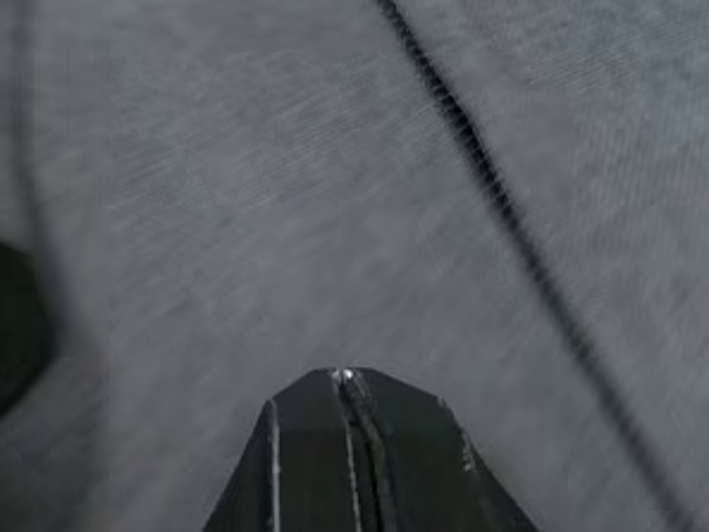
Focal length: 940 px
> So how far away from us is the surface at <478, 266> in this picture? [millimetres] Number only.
100
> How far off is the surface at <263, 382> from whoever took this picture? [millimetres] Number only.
99
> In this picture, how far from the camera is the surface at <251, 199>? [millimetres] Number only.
112
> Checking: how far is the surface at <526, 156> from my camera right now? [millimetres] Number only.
104
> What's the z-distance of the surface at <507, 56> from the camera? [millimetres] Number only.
111
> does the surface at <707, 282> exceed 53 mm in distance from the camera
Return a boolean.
True
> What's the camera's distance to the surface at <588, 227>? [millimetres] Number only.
99
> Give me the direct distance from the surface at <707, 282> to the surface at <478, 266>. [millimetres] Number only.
22
